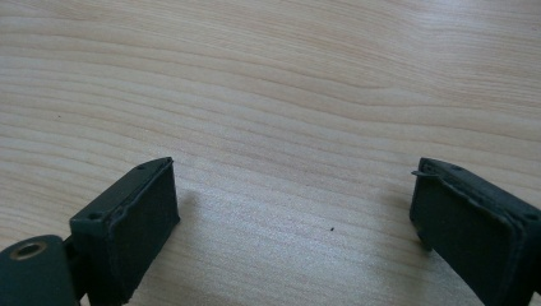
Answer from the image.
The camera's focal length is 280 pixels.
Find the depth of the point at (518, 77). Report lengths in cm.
It's 13.0cm away.
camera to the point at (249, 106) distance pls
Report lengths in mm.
It's 122mm away.
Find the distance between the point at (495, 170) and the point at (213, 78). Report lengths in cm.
Roughly 12.4cm in a straight line.
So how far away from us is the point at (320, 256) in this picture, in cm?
Around 9.3cm.
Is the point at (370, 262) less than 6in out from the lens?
Yep.
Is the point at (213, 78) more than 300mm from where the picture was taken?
Nope.
